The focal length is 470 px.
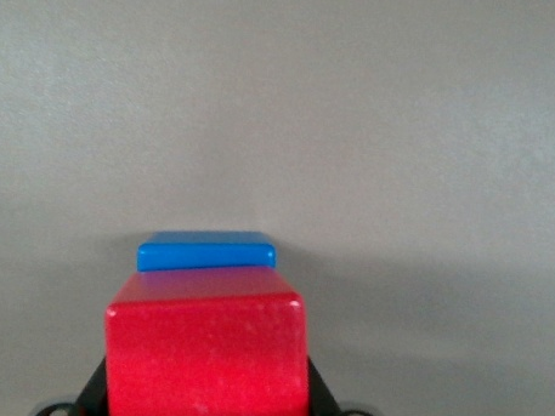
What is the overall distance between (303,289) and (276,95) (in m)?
0.091

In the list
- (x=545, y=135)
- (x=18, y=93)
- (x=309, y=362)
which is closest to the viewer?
(x=309, y=362)

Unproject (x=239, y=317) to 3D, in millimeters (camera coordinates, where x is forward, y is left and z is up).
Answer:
(118, 10, -28)

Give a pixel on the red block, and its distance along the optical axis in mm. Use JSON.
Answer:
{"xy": [204, 387], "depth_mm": 117}

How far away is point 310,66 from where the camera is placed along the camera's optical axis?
21.5 centimetres

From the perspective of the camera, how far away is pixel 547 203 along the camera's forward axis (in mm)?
233

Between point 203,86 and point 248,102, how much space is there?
2.1cm

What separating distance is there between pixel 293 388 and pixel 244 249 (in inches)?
2.37

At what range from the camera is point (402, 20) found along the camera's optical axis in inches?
8.63

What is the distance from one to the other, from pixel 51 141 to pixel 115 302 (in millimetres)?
117

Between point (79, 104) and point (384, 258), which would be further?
point (384, 258)

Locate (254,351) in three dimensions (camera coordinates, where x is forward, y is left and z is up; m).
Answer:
(0.119, 0.006, -0.036)

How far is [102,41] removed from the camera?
203 millimetres

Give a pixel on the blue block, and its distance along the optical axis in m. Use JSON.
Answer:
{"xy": [208, 251], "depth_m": 0.167}

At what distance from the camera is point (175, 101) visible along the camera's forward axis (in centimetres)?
20.9

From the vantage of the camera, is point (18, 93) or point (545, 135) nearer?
point (18, 93)

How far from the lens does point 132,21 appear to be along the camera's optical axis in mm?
205

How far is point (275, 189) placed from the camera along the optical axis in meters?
0.217

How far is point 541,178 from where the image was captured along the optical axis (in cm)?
23.2
